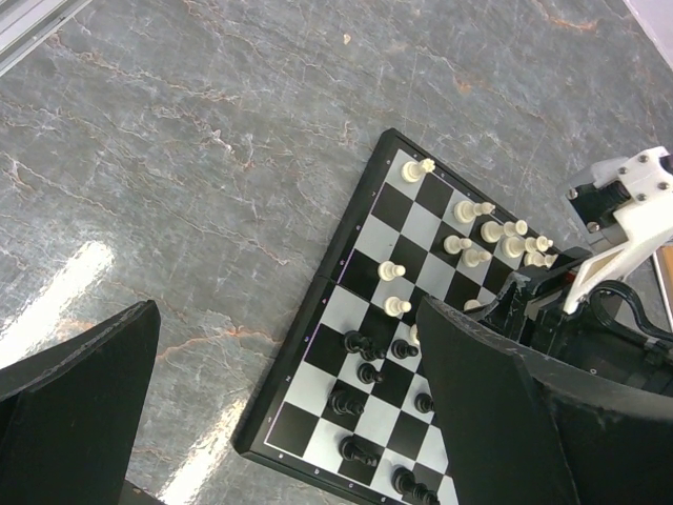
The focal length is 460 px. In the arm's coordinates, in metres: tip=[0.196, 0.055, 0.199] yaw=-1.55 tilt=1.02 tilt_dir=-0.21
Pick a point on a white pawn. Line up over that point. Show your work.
White pawn: pixel (414, 168)
Where the gripper would land: (196, 305)
Error right in the image: about 0.173 m
Error up in the image: about 0.110 m
Image right, in the arm's axes = (cos(yaw), sin(yaw)) = (cos(-1.55), sin(-1.55)) = (0.021, -1.000)
Image up, in the arm's axes = (-sin(yaw), cos(yaw)) = (1.000, 0.021)
Move = error right * image right + error up * image up = 0.173 * (0.021, -1.000) + 0.110 * (1.000, 0.021) = (0.114, -0.171) m
Target = tip + move = (0.196, 0.055) + (0.114, -0.171) = (0.310, -0.116) m
Distance to move = sqrt(0.114^2 + (-0.171)^2) = 0.206 m
Lined up to begin with (within 0.02 m)? 0.206 >= 0.02, so no
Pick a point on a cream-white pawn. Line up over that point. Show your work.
Cream-white pawn: pixel (395, 305)
Where the gripper would land: (196, 305)
Error right in the image: about 0.154 m
Error up in the image: about -0.002 m
Image right, in the arm's axes = (cos(yaw), sin(yaw)) = (cos(-1.55), sin(-1.55)) = (0.021, -1.000)
Image up, in the arm's axes = (-sin(yaw), cos(yaw)) = (1.000, 0.021)
Move = error right * image right + error up * image up = 0.154 * (0.021, -1.000) + (-0.002) * (1.000, 0.021) = (0.001, -0.154) m
Target = tip + move = (0.196, 0.055) + (0.001, -0.154) = (0.197, -0.099) m
Distance to move = sqrt(0.001^2 + (-0.154)^2) = 0.154 m
Lined up to begin with (within 0.02 m)? 0.154 >= 0.02, so no
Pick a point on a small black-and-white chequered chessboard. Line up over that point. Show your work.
Small black-and-white chequered chessboard: pixel (399, 221)
Where the gripper would land: (196, 305)
Error right in the image: about 0.162 m
Error up in the image: about 0.067 m
Image right, in the arm's axes = (cos(yaw), sin(yaw)) = (cos(-1.55), sin(-1.55)) = (0.021, -1.000)
Image up, in the arm's axes = (-sin(yaw), cos(yaw)) = (1.000, 0.021)
Move = error right * image right + error up * image up = 0.162 * (0.021, -1.000) + 0.067 * (1.000, 0.021) = (0.070, -0.161) m
Target = tip + move = (0.196, 0.055) + (0.070, -0.161) = (0.266, -0.106) m
Distance to move = sqrt(0.070^2 + (-0.161)^2) = 0.176 m
Lined up to begin with (within 0.02 m)? 0.176 >= 0.02, so no
